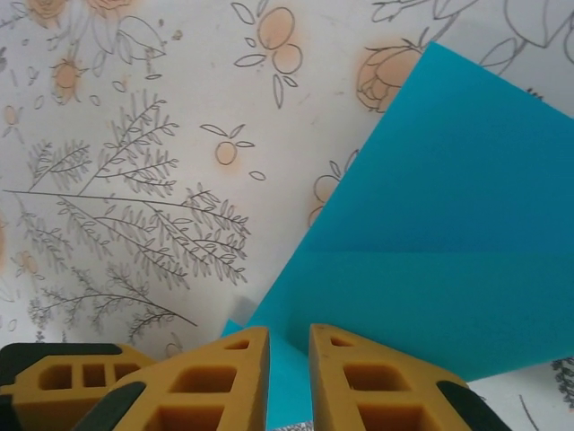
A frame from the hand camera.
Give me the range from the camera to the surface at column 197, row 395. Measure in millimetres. 60 millimeters
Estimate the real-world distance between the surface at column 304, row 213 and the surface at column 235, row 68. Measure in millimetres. 53 millimeters
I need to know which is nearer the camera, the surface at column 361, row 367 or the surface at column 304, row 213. The surface at column 361, row 367
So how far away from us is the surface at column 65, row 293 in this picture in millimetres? 178 millimeters
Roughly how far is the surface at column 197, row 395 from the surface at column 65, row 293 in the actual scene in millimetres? 153 millimeters
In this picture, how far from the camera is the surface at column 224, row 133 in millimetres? 121 millimeters
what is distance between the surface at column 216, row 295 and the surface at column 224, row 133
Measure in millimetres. 60 millimeters
